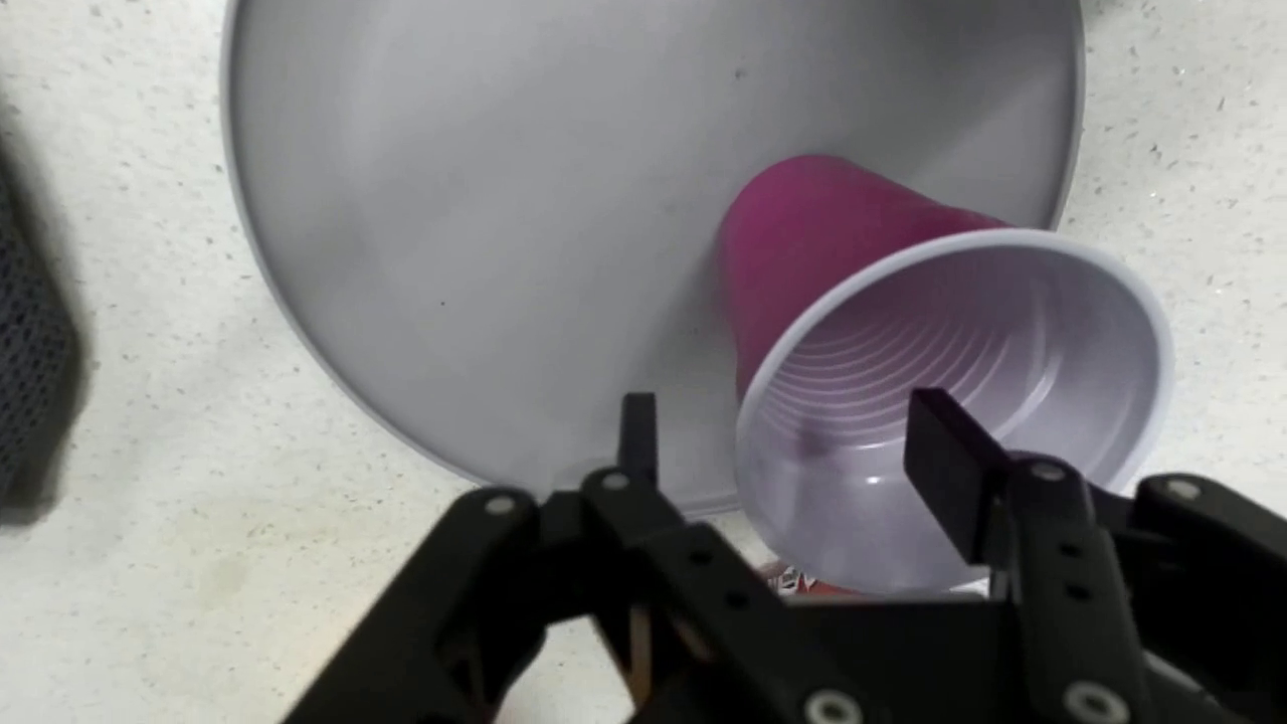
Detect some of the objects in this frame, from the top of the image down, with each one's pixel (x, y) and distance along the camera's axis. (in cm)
gray round plate: [493, 223], 25.1 cm
dark gray mesh object: [37, 346], 24.4 cm

